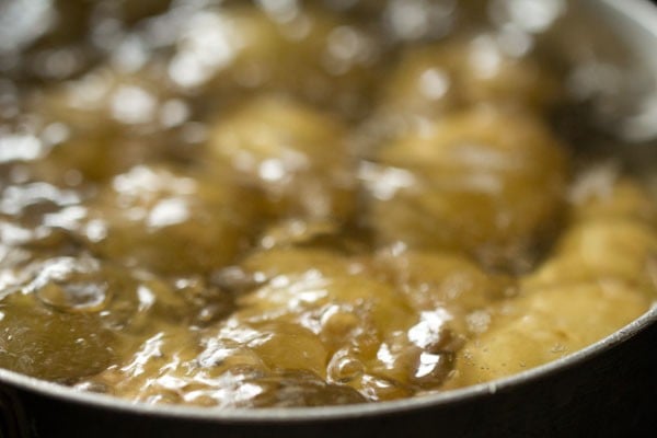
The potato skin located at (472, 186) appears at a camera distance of 43.2 centimeters.
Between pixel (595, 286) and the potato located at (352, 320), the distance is 7.2 centimeters.
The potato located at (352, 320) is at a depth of 36.4 centimeters.
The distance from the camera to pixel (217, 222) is 40.9 centimeters.
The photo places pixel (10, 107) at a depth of 46.1 centimeters.
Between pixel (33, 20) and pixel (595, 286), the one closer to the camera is pixel (595, 286).
